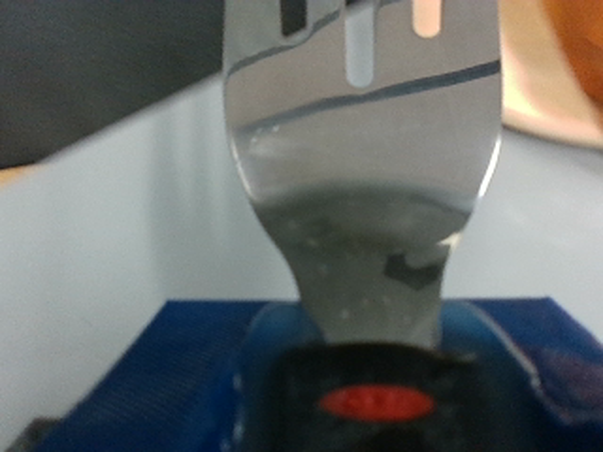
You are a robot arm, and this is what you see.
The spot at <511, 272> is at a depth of 17.2 cm.
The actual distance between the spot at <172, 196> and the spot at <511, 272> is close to 10.6 cm.
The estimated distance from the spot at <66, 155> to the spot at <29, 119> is 27.9 cm.
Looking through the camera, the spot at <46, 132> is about 44.8 cm away.
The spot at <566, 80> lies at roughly 17.9 cm from the camera.
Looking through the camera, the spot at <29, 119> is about 43.0 cm away.
